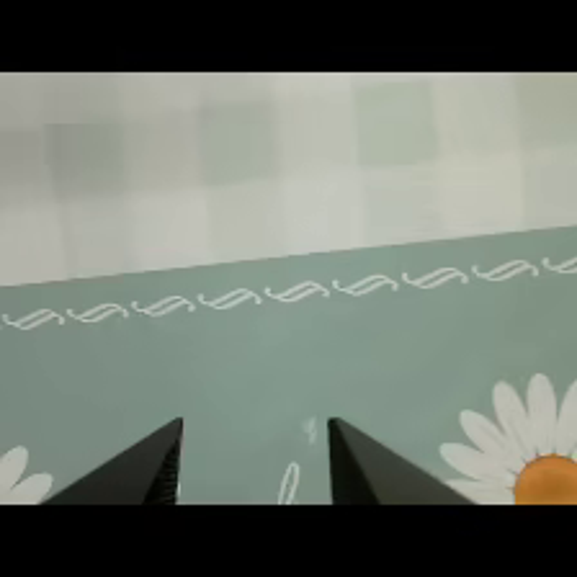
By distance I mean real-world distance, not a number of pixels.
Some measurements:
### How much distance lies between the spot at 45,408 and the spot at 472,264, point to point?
roughly 0.239 m

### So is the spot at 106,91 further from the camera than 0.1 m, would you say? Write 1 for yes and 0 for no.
1

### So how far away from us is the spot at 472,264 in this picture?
roughly 0.303 m

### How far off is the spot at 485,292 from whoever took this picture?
roughly 0.303 m

